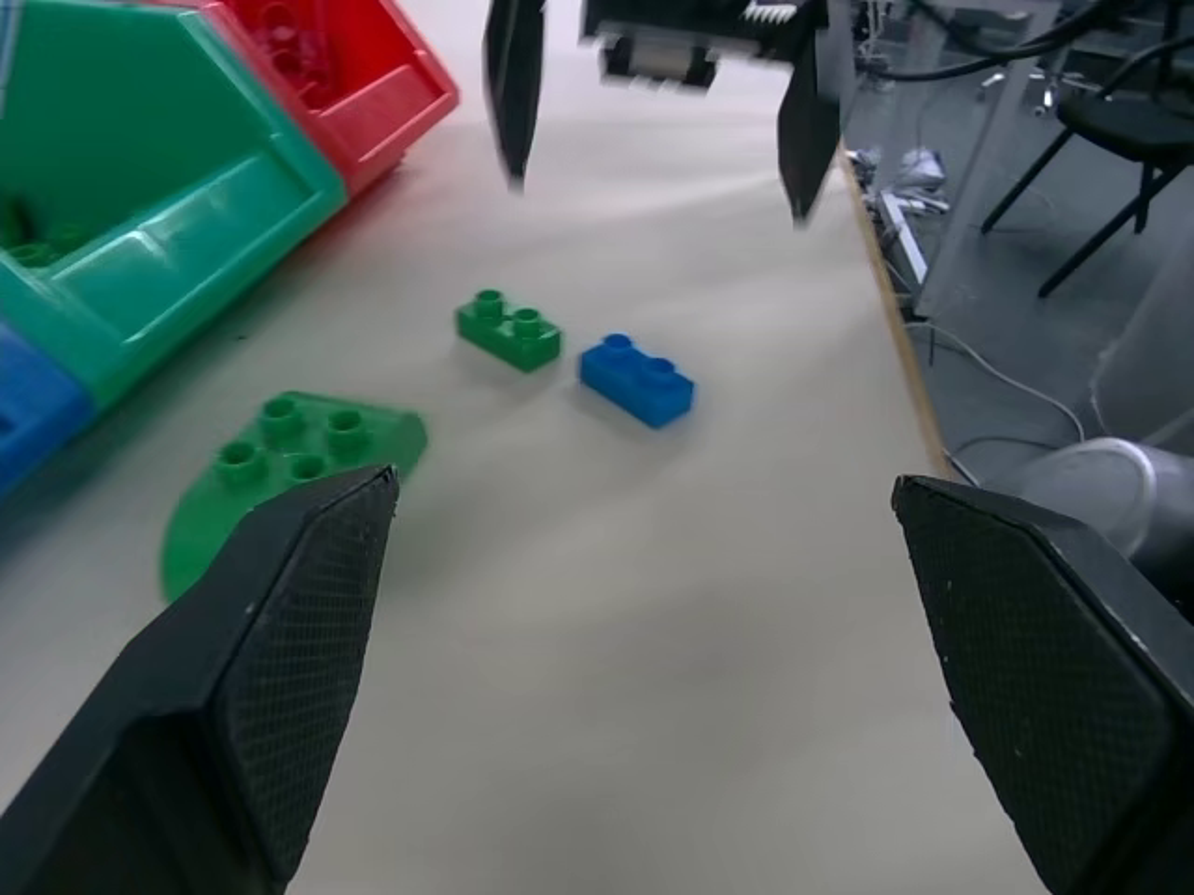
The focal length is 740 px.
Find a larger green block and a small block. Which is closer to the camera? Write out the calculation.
Larger green block: at (305, 437), depth ≈ 16.1 cm
Small block: at (644, 383), depth ≈ 19.9 cm
Compare the depths: 16.1 < 19.9
Closer: larger green block
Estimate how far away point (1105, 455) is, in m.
0.357
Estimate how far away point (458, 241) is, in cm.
27.8
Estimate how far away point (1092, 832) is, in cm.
6.3
